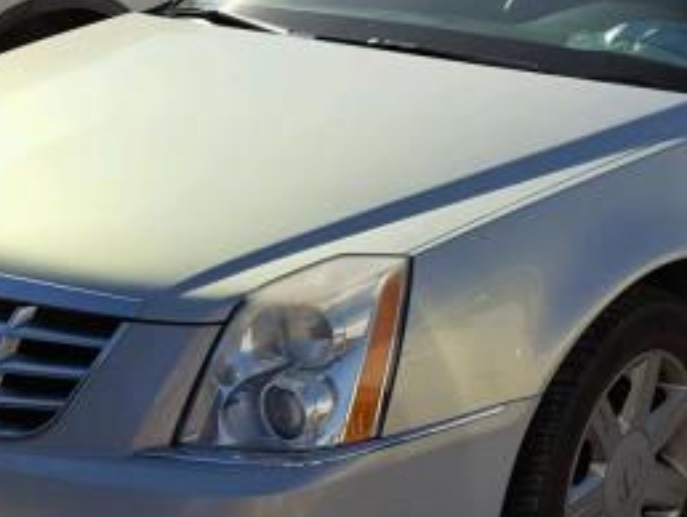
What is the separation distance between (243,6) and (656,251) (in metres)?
1.41

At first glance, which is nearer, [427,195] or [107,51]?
[427,195]

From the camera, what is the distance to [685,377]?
3.16m

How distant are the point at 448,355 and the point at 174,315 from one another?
0.44m

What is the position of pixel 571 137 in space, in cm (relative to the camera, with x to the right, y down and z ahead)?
(43, -23, 302)

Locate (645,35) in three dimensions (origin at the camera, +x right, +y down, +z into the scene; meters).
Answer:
(0.65, -0.48, 3.48)

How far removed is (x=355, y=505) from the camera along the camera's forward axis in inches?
100

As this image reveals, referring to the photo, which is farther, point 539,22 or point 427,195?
point 539,22

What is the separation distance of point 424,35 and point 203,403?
1360 mm

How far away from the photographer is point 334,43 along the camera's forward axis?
3618mm

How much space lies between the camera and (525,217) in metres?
2.76

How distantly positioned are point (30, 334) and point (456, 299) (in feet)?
2.22

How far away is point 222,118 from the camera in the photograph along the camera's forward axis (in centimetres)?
316

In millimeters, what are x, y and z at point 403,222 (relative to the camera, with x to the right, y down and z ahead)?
(100, -60, 2704)

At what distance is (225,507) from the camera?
2462 millimetres

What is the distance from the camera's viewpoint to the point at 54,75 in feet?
11.7

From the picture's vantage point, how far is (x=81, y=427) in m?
2.54

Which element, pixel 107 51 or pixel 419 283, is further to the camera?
pixel 107 51

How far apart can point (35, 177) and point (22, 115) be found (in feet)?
1.27

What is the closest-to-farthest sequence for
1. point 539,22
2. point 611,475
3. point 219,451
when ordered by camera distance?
point 219,451 < point 611,475 < point 539,22

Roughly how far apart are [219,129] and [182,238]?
1.61 feet

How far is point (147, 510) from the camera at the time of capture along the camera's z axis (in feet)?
8.14

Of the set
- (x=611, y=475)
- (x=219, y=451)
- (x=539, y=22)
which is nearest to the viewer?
(x=219, y=451)
